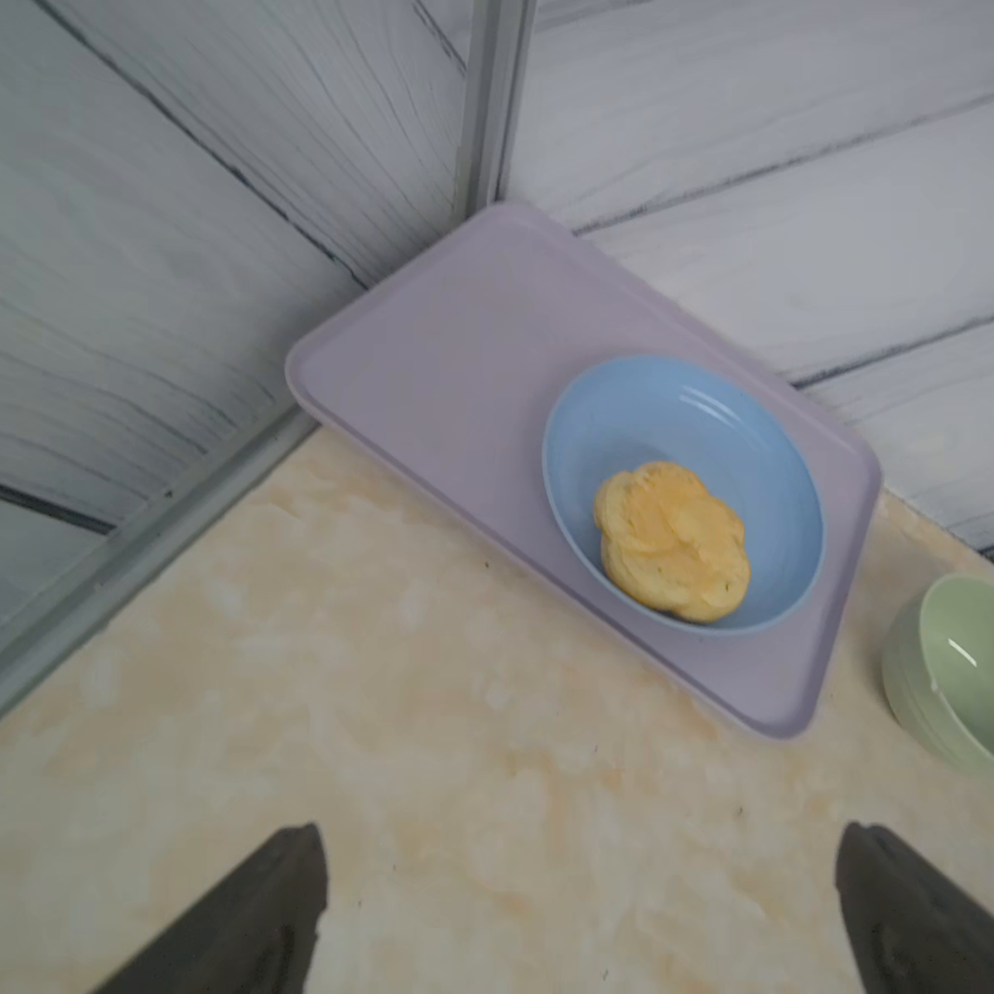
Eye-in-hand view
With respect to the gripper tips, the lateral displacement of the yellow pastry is 0.062 m right.
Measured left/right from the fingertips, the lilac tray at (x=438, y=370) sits 0.081 m left.
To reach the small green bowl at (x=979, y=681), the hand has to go right.
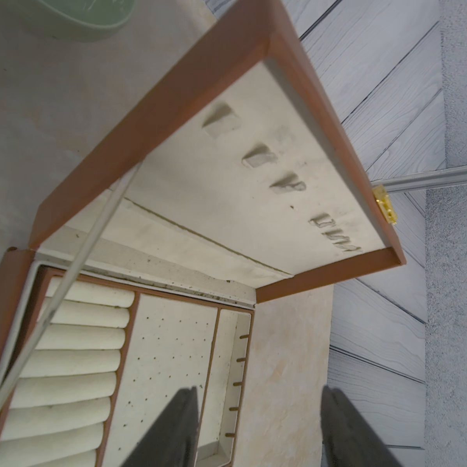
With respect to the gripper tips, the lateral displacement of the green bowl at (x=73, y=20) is 0.110 m left.
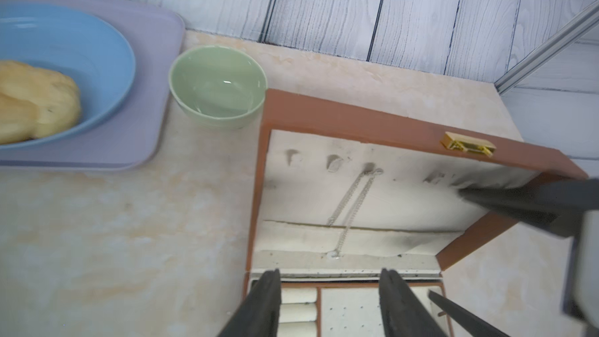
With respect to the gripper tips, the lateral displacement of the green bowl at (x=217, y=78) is 0.150 m left.
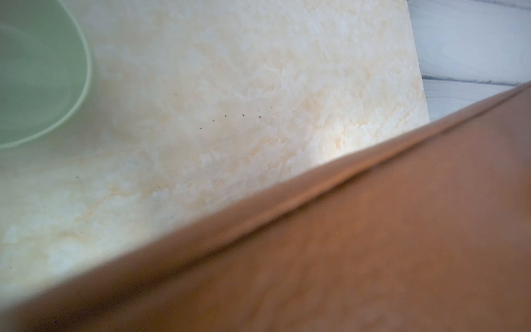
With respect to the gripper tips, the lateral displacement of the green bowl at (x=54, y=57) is 0.155 m left.
